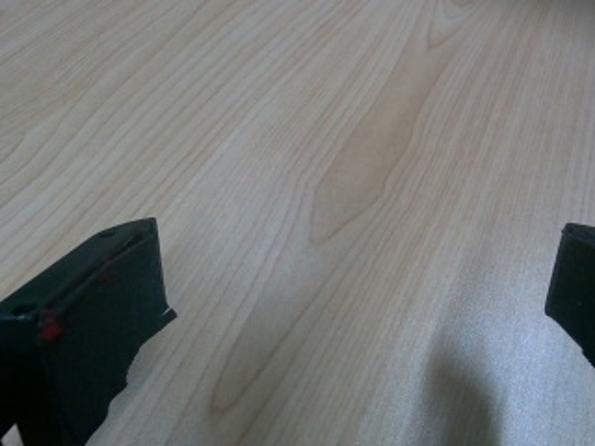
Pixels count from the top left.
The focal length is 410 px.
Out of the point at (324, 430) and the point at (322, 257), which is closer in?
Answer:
point at (324, 430)
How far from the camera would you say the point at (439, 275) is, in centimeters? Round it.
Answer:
13
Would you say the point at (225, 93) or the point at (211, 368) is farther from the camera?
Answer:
point at (225, 93)
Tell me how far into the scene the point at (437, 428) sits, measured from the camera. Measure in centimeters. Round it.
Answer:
10
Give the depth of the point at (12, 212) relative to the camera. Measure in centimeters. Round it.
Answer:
15
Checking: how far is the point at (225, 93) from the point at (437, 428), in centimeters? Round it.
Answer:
15
